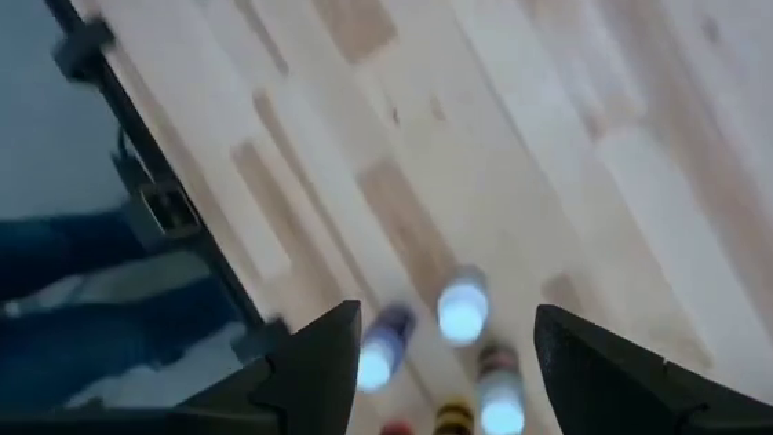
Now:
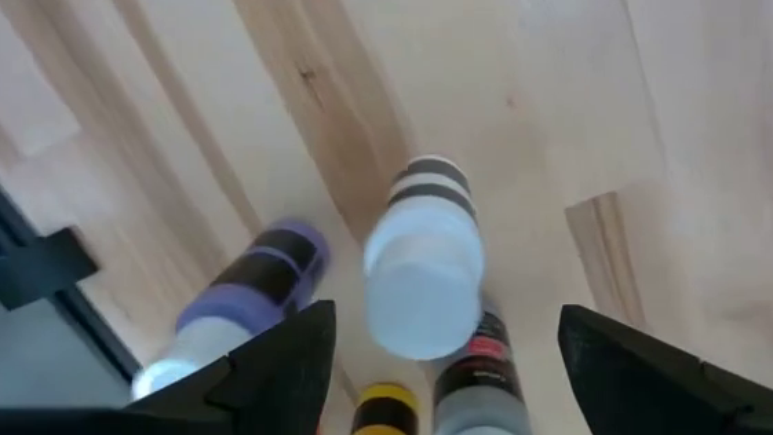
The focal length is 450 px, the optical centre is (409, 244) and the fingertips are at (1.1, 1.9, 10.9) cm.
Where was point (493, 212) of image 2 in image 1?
[499, 289]
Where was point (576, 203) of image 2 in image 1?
[545, 279]
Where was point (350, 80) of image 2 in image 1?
[422, 230]
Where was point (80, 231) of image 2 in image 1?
[285, 318]
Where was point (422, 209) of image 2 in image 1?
[459, 288]
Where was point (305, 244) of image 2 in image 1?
[403, 315]
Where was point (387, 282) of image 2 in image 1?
[445, 327]
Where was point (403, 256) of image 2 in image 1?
[450, 312]
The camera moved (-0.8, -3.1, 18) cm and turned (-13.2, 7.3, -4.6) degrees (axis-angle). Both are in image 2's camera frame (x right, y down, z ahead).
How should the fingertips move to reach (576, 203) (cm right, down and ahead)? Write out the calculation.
Match in image 1: (545, 279)
Lens distortion: small
Without the rotation = (545, 279) rotated by (13.2, -7.3, 4.6) degrees = (486, 184)
Shift in x = 486 - 576 = -90 px
Pixels from centre = 486 - 409 = 77 px
Depth = (focal length * move right - pixels from centre * move ahead) / shift = (450 * (-0.8) - 77 * 18) / (-90) = (-360 - 1386) / (-90) = -1746 / (-90) = 19.4 cm
Right of the camera = (x - centre x) * depth / focal length = (576 - 409) * 19.4 / 450 = 7.2 cm
Down from the camera = (y - centre y) * depth / focal length = (203 - 244) * 19.4 / 450 = -1.8 cm
From the fingertips = (right, down, depth) - fingertips = (7.2, -1.8, 19.4) - (1.1, 1.9, 10.9) = (6.1, -3.7, 8.5) cm
If I closed now, would that point be between the fingertips? no
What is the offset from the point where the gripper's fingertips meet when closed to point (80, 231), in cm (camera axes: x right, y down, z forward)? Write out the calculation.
Match in image 1: (285, 318)
Lens distortion: small
Without the rotation = (285, 318) rotated by (13.2, -7.3, 4.6) degrees = (220, 202)
Shift in x = 220 - 80 = 140 px
Pixels from centre = 220 - 409 = -189 px
Depth = (focal length * move right - pixels from centre * move ahead) / shift = (450 * (-0.8) - (-189) * 18) / 140 = (-360 - (-3402)) / 140 = 3042 / 140 = 21.7 cm
Right of the camera ~ -16.1 cm
Down from the camera ~ -0.6 cm
From the fingertips = (right, down, depth) - fingertips = (-16.1, -0.6, 21.7) - (1.1, 1.9, 10.9) = (-17.2, -2.5, 10.8) cm
If I closed now, would that point be between the fingertips? no
